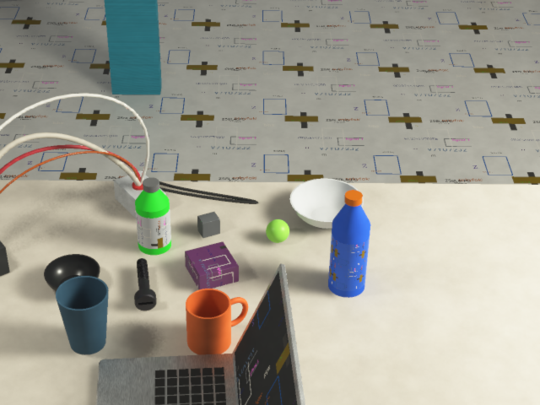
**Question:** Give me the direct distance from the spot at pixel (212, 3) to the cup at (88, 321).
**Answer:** around 2.96 metres

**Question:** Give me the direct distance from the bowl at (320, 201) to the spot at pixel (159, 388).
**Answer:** around 0.59 metres

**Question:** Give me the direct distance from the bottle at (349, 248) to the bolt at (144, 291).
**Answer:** around 0.36 metres

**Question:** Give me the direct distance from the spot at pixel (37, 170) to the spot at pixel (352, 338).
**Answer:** around 1.89 metres

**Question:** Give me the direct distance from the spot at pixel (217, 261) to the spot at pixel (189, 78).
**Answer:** around 2.12 metres

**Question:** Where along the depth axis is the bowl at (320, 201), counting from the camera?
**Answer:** around 2.04 metres

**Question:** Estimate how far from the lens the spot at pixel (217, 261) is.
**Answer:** around 1.84 metres

